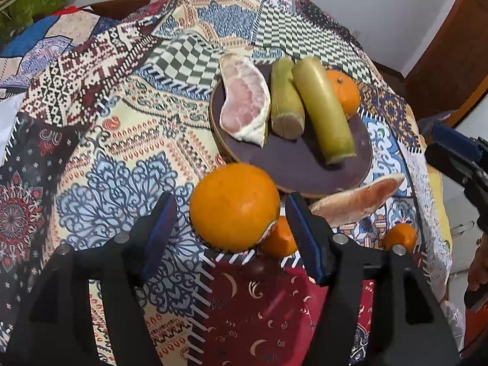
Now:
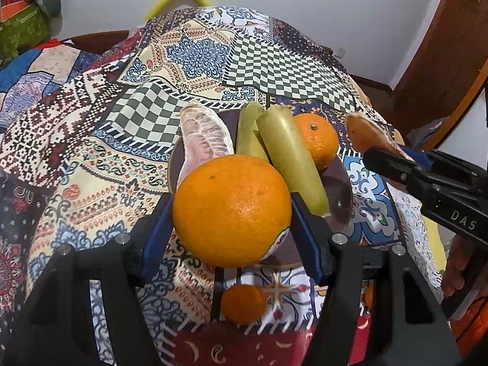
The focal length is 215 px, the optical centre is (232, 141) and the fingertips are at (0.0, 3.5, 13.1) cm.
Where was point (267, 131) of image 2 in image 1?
[301, 78]
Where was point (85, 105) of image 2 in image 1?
[121, 52]
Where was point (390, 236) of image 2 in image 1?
[404, 191]
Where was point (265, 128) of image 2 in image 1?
[300, 75]
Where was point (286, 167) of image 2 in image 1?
[318, 109]
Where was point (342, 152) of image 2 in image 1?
[360, 111]
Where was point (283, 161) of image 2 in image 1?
[316, 103]
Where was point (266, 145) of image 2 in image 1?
[300, 90]
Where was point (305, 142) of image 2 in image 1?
[334, 91]
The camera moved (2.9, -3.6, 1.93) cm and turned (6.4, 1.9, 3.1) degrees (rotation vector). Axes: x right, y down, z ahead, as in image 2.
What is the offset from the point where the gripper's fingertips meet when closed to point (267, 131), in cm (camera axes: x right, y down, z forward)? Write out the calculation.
Same point in image 1: (301, 78)
Lens distortion: too large to triangulate
Estimated depth ~ 19.1 cm
Right of the camera = (x - centre x) * depth / focal length = (267 - 232) * 19.1 / 215 = 3.1 cm
Down from the camera = (y - centre y) * depth / focal length = (131 - 141) * 19.1 / 215 = -0.9 cm
From the fingertips = (right, down, depth) - fingertips = (3.1, -0.9, 19.1) - (0.0, 3.5, 13.1) = (3.1, -4.4, 6.0) cm
Would closing now pinch that exact spot? no
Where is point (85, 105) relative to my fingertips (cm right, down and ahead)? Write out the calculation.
Same point in image 1: (121, 52)
Lens distortion: too large to triangulate
Estimated depth ~ 22.4 cm
Right of the camera ~ -18.7 cm
Down from the camera ~ -4.5 cm
From the fingertips = (right, down, depth) - fingertips = (-18.7, -4.5, 22.4) - (0.0, 3.5, 13.1) = (-18.7, -8.0, 9.3) cm
Would closing now pinch that exact spot? no
